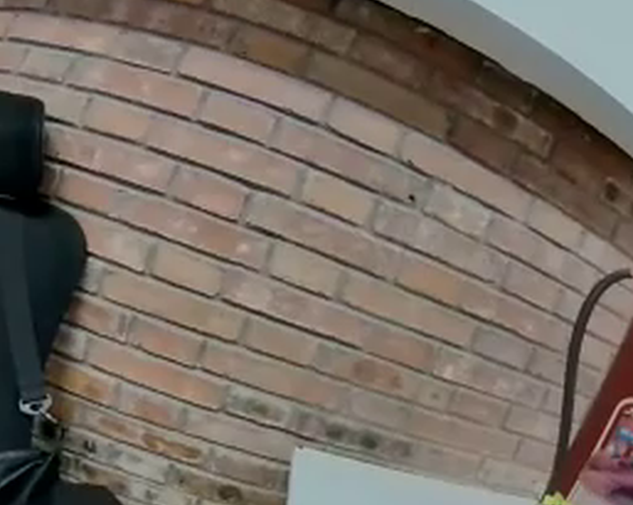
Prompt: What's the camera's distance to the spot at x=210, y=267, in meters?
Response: Approximately 0.578 meters.

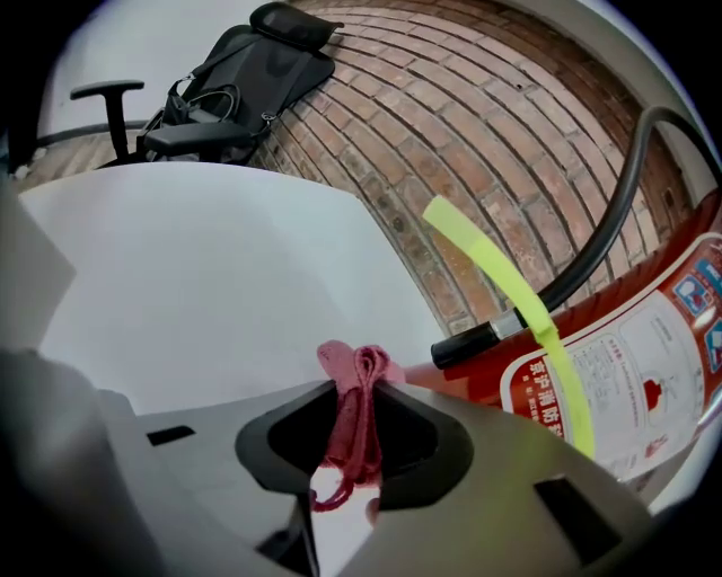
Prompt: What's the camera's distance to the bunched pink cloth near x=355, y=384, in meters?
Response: Approximately 0.095 meters.

